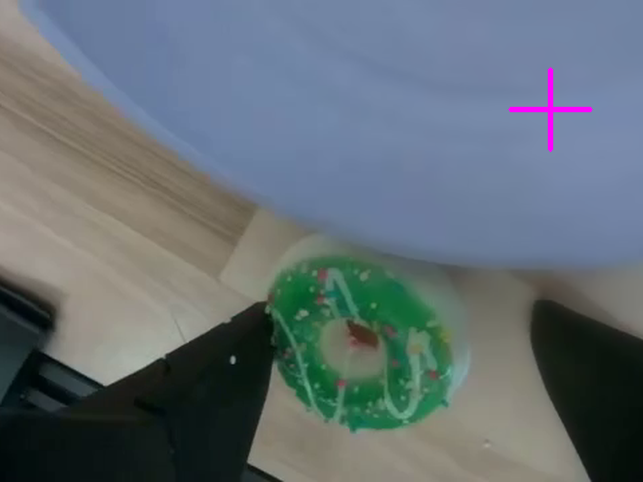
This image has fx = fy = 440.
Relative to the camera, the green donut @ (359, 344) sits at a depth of 9.7 centimeters.
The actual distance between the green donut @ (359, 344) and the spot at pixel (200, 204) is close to 4.9 centimeters.
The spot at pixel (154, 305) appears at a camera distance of 11.6 centimeters.
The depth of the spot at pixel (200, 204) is 10.4 centimeters.
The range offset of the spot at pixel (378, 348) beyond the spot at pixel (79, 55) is 2.8 centimeters.
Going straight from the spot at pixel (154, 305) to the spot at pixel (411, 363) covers 6.7 centimeters.
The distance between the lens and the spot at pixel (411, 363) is 9.3 centimeters.
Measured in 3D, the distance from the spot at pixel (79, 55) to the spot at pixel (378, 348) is 7.6 centimeters.
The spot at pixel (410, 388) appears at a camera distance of 9.4 centimeters.
